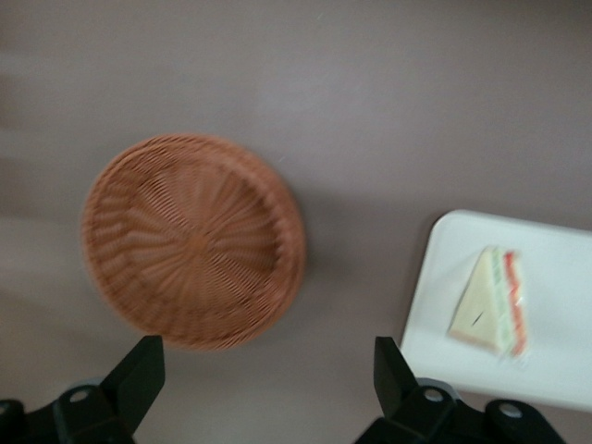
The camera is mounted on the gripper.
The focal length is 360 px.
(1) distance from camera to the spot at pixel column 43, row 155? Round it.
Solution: 50 centimeters
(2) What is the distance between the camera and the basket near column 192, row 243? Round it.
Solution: 51 centimeters
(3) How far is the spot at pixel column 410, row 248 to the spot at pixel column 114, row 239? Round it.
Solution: 42 centimeters
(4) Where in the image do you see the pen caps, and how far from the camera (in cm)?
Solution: not in frame
